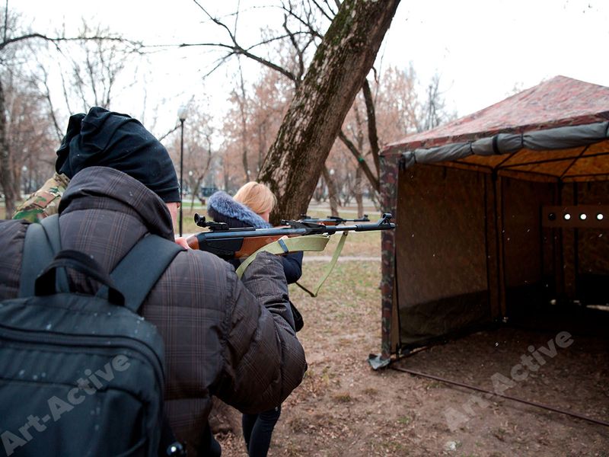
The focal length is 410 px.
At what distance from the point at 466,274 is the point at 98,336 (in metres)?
6.37

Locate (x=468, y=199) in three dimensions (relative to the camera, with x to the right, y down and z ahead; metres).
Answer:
(2.57, -0.45, 6.48)

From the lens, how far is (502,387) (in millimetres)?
4699

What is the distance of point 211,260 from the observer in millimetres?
1109

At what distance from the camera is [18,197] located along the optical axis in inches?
1318

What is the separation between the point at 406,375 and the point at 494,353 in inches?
62.5

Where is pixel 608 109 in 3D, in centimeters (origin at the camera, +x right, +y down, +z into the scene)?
(264, -103, 359)

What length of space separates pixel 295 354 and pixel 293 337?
2.3 inches

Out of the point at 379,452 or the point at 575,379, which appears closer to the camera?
the point at 379,452

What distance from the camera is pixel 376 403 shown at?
4301mm

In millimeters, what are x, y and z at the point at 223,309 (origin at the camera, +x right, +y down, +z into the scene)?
(-212, 212, 1083)

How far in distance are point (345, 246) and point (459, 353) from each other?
12381 millimetres

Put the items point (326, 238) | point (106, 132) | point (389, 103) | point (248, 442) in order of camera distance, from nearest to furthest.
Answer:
point (106, 132), point (326, 238), point (248, 442), point (389, 103)

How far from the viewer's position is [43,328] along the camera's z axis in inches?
32.9

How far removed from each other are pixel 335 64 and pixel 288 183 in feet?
3.61

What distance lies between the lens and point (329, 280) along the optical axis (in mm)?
10430

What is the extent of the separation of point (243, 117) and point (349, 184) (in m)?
26.4

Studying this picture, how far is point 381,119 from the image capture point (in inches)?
876

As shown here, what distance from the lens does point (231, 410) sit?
3.87 metres

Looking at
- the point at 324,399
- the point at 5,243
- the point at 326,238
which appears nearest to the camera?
the point at 5,243

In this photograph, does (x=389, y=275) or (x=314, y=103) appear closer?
(x=314, y=103)

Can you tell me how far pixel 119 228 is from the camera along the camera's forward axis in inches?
38.8
